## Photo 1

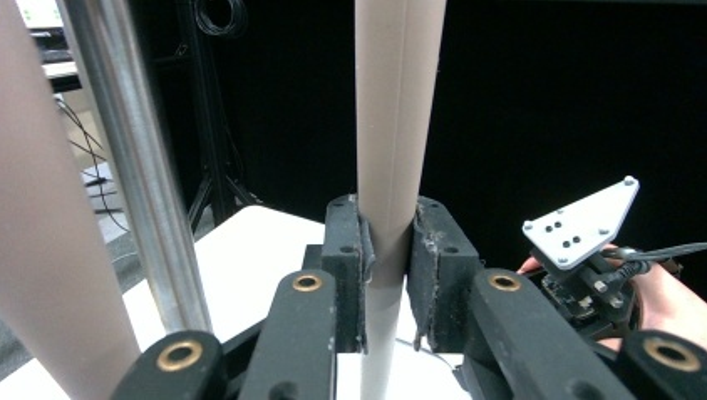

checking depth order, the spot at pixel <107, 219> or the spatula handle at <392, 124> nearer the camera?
the spatula handle at <392, 124>

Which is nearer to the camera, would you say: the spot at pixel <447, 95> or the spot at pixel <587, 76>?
the spot at pixel <587, 76>

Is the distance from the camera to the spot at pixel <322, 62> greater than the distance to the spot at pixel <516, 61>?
yes

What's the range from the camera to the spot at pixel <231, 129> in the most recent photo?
around 1452 millimeters

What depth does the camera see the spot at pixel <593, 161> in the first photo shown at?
around 978 millimeters

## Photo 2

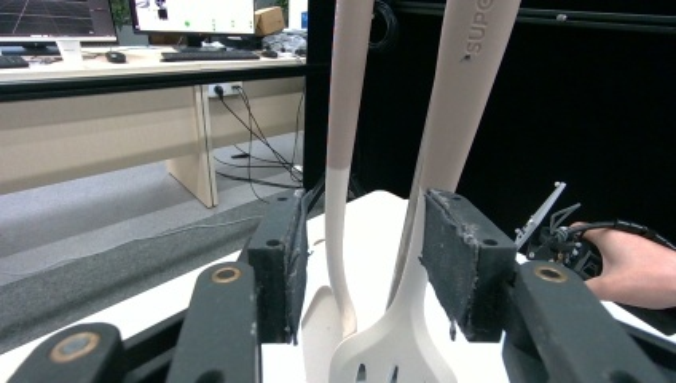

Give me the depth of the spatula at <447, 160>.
around 146 millimeters

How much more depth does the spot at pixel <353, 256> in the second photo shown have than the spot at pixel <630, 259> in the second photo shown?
around 227 millimeters

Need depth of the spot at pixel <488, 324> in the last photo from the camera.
around 79 millimeters

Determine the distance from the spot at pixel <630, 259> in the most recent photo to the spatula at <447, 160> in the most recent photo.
around 301 millimeters

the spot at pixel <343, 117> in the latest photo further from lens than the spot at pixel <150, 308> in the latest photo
no

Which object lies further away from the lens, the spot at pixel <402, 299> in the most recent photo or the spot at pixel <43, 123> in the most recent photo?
the spot at pixel <43, 123> in the most recent photo

